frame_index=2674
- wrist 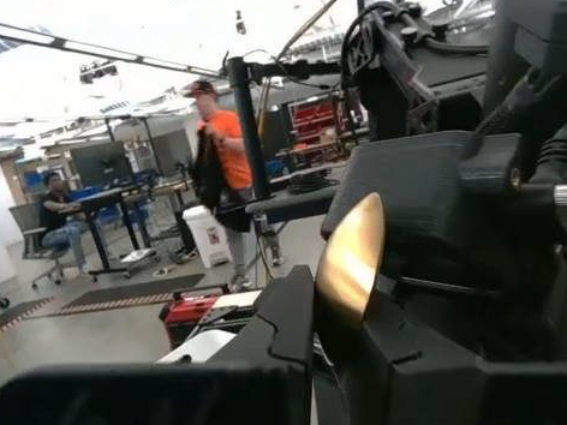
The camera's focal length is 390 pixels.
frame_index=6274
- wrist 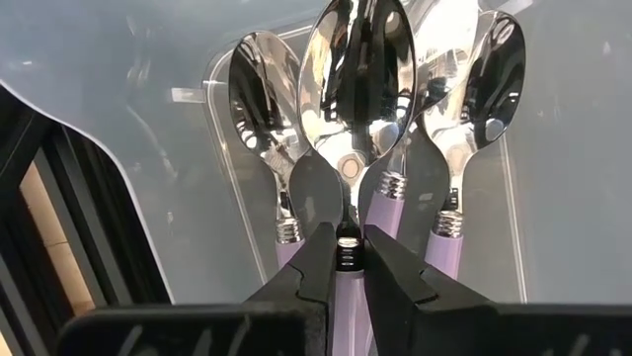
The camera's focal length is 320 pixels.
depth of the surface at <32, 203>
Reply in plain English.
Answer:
Approximately 5.6in.
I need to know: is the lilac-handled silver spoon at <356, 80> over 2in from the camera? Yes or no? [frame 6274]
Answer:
yes
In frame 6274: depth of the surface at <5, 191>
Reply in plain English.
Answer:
Roughly 4.3in from the viewpoint.
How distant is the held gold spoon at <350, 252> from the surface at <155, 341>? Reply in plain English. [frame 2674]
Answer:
It comes to 111.0in.
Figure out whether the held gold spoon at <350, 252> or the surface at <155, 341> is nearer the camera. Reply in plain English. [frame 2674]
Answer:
The held gold spoon at <350, 252> is nearer the lens.
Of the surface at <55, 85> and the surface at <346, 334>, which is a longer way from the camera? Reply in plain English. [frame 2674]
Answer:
The surface at <55, 85>, by depth.
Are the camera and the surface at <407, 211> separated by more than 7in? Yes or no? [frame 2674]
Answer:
no
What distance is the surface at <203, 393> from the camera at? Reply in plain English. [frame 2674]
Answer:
Roughly 1.4in.
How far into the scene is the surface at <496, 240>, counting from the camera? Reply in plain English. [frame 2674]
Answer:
4.1in or so.
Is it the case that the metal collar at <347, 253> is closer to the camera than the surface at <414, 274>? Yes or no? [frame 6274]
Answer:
no
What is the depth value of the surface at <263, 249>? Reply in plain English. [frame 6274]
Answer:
6.0in from the camera.
